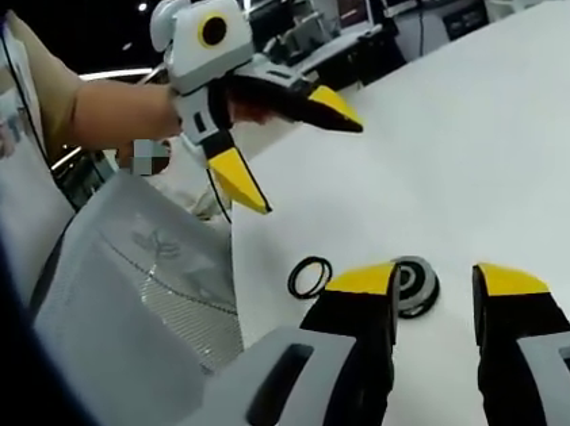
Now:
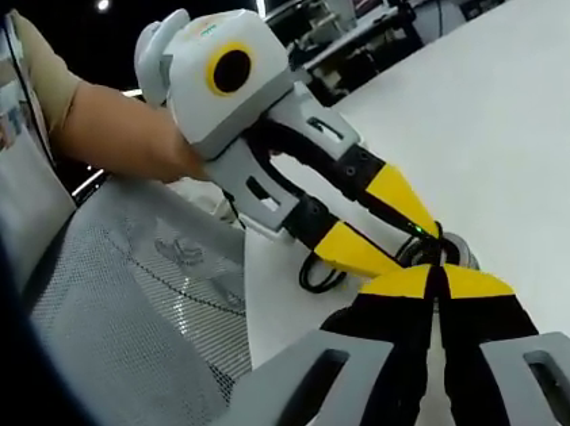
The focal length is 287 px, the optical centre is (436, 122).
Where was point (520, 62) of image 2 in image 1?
[491, 98]
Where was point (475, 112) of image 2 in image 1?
[446, 146]
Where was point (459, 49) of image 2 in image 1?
[437, 74]
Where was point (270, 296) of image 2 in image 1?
[260, 299]
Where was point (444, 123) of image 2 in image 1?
[417, 153]
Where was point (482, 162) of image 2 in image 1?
[447, 196]
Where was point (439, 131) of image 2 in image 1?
[412, 161]
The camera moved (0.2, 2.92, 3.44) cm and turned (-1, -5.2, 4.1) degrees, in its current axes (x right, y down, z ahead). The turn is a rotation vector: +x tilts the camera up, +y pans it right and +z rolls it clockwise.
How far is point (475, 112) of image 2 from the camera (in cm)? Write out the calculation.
Same point in image 1: (446, 146)
Lens distortion: small
Corrected for the turn = (446, 146) rotated by (1, 5.2, -4.1) degrees = (474, 139)
Parallax in y = 139 − 112 = 27 px
Pixels from centre = 139 − 122 = 17 px
Depth = (focal length × move down − pixels from centre × move ahead) ÷ parallax = (287 × 2.92 − 17 × 3.44) ÷ 27 = (838.04 − 58.48) ÷ 27 = 779.56 ÷ 27 = 28.9 cm
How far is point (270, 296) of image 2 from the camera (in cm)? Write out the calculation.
Same point in image 1: (260, 299)
Lens distortion: too large to triangulate
Depth ≈ 16.7 cm
